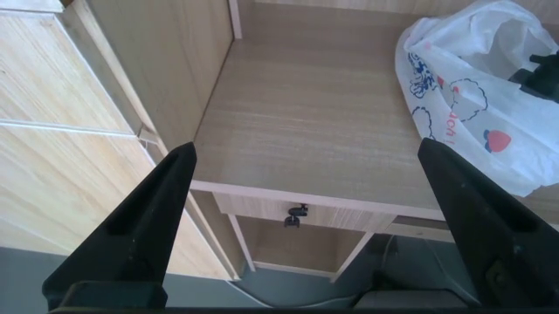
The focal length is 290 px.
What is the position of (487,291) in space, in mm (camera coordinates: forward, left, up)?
(88, -64, -39)

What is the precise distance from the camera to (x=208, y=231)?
0.566 metres

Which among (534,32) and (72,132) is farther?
(534,32)

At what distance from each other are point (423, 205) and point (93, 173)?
429 millimetres

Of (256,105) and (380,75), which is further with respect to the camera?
(380,75)

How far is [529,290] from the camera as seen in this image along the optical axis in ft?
0.236

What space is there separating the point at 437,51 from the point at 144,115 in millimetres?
389

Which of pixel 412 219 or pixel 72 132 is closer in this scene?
pixel 72 132

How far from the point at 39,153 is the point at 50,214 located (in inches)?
10.43

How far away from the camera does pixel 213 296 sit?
0.934m

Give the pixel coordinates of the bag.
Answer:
[476, 83]

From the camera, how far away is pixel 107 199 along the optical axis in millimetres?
442

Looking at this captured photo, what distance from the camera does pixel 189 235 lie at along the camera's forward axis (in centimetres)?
55.2

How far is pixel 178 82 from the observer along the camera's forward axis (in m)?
0.350

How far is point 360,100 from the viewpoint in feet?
1.541

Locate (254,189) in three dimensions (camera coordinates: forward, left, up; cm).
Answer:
(38.3, 3.2, -3.6)

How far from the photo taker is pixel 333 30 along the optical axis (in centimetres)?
57.9

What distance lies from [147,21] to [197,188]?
217mm
